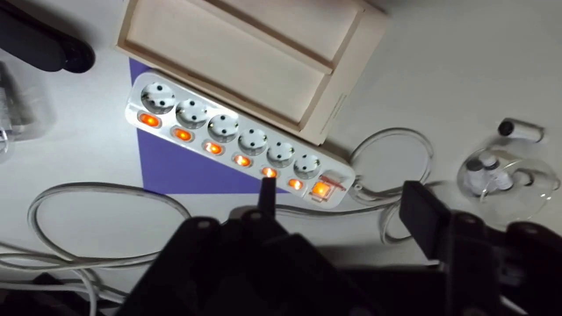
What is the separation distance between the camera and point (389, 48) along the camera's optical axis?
441mm

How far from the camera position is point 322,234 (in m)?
0.551

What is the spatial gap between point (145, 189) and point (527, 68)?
1.954 ft

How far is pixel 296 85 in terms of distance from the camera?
43.5cm

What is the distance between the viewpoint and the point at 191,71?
41.1 cm

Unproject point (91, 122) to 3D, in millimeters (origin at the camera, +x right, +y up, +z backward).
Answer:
(-252, 49, -425)

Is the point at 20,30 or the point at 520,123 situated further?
the point at 520,123

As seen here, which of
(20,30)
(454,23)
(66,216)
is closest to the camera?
(20,30)

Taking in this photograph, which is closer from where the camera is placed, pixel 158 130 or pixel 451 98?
pixel 158 130

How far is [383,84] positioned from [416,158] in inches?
5.42

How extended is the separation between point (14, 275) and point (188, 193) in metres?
0.298

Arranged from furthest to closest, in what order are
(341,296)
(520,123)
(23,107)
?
(520,123) → (23,107) → (341,296)

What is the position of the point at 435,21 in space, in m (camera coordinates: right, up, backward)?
(0.207, 0.187, -0.435)

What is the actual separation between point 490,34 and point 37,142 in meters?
0.635

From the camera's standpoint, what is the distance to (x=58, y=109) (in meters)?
0.413

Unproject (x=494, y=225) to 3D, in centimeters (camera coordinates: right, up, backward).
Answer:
(38.1, -11.9, -57.9)

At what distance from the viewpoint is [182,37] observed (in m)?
0.393

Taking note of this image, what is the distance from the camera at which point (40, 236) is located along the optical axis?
1.556ft

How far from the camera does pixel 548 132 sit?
53.3 centimetres

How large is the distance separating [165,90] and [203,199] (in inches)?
6.99

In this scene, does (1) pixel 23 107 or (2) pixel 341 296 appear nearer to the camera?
(2) pixel 341 296

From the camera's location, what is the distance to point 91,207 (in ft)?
1.547

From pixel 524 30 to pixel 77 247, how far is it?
731 mm
